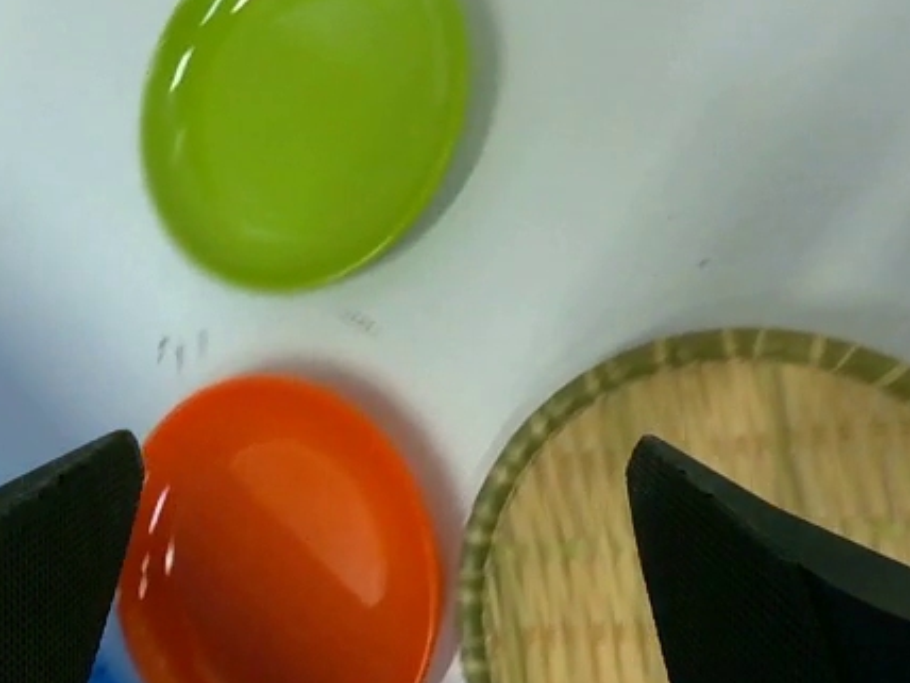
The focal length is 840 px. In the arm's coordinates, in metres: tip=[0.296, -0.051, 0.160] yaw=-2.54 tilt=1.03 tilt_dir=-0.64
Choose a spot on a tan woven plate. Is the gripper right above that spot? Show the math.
Tan woven plate: at (851, 439)
Going straight down, the gripper lands at: (596, 438)
Offset right in the image ≈ 0.073 m
Offset up in the image ≈ 0.001 m
Image right, in the arm's axes = (cos(yaw), sin(yaw)) = (cos(-2.54), sin(-2.54)) = (-0.824, -0.566)
Image up, in the arm's axes = (-sin(yaw), cos(yaw)) = (0.566, -0.824)
Move = offset right × image right + offset up × image up = 0.073 × (-0.824, -0.566) + 0.001 × (0.566, -0.824) = (-0.060, -0.042) m
New position = tip + move = (0.296, -0.051) + (-0.060, -0.042) = (0.236, -0.093) m
Distance to move = √((-0.060)² + (-0.042)²) = 0.073 m
Lined up (within 0.02 m)? 0.073 ≥ 0.02, so no
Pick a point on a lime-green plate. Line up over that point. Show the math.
Lime-green plate: at (302, 109)
Going straight down, the gripper lands at: (596, 438)
Offset right in the image ≈ -0.118 m
Offset up in the image ≈ 0.128 m
Image right, in the arm's axes = (cos(yaw), sin(yaw)) = (cos(-2.54), sin(-2.54)) = (-0.824, -0.566)
Image up, in the arm's axes = (-sin(yaw), cos(yaw)) = (0.566, -0.824)
Move = offset right × image right + offset up × image up = -0.118 × (-0.824, -0.566) + 0.128 × (0.566, -0.824) = (0.170, -0.039) m
New position = tip + move = (0.296, -0.051) + (0.170, -0.039) = (0.466, -0.090) m
Distance to move = √(0.170² + (-0.039)²) = 0.174 m
Already lined up (within 0.02 m)? 0.174 ≥ 0.02, so no
